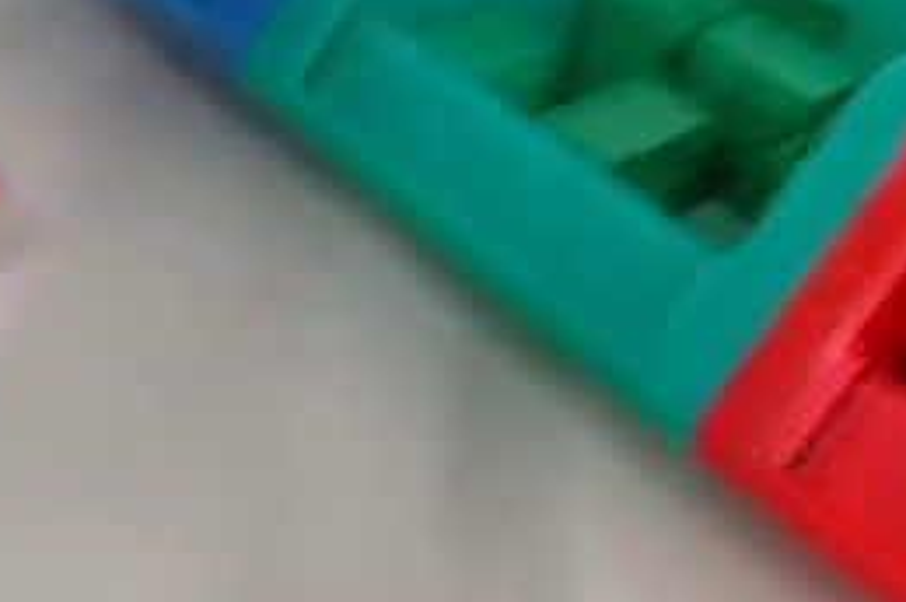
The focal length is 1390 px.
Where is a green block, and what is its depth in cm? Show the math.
Pixel: (638, 131)
Edges: (592, 94), (697, 170)
Span in pixels = sqrt((697 - 592)^2 + (170 - 94)^2) = 130 px
Actual span ≈ 2.5 cm
Distance from the camera = focal length * actual span / span in pixels = 1390 * 2.5 / 130 = 26.7 cm
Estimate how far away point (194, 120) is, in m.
0.307
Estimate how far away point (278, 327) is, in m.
0.259
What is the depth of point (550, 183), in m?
0.236
